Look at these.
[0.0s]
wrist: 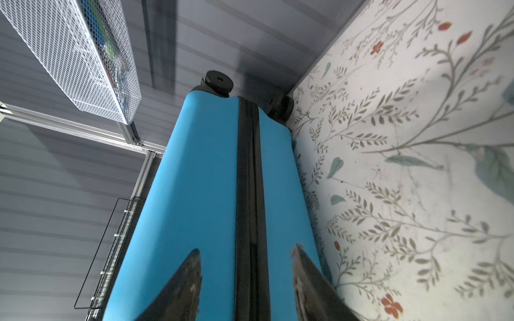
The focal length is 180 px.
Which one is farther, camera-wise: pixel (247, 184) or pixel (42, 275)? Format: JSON {"estimate": "pixel (42, 275)"}
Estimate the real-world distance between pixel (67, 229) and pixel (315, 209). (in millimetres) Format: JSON {"estimate_mm": 916}
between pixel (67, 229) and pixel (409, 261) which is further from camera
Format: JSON {"estimate": "pixel (67, 229)"}
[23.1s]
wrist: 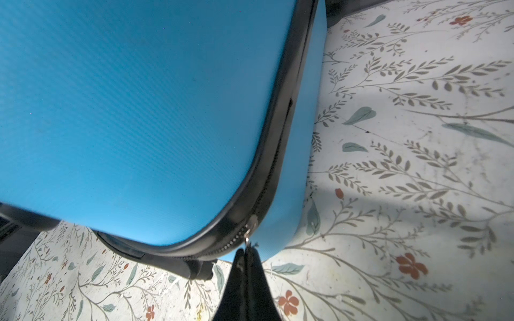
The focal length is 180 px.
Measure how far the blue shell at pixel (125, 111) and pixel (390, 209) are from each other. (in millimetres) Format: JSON {"estimate_mm": 180}
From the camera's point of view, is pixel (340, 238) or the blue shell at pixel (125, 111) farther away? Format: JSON {"estimate": "pixel (340, 238)"}
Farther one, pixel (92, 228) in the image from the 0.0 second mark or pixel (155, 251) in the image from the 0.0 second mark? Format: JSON {"estimate": "pixel (92, 228) in the image from the 0.0 second mark"}
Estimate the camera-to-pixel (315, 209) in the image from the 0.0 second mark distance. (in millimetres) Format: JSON {"estimate_mm": 248}
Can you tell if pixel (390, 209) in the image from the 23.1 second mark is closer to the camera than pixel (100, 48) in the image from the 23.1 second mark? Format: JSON {"estimate": false}
